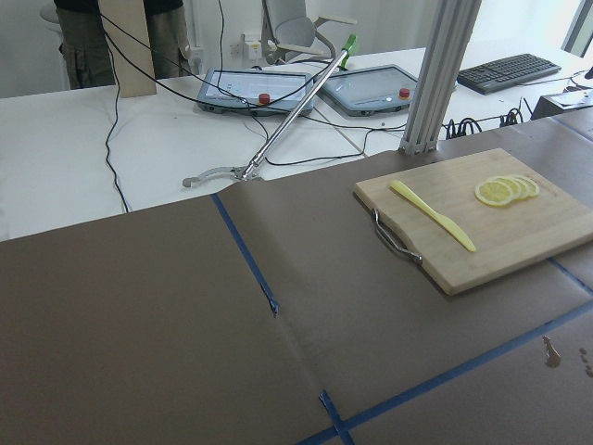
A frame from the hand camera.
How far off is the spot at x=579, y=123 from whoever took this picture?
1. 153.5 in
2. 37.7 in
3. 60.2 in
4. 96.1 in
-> 2
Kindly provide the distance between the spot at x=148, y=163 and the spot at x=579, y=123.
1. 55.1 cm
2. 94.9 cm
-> 2
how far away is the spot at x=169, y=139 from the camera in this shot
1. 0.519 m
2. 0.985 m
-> 2
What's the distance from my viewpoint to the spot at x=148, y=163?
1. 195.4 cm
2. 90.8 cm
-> 2
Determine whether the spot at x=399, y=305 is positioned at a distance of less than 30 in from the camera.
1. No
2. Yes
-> 2
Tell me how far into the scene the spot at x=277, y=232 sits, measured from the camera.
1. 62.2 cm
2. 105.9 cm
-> 1
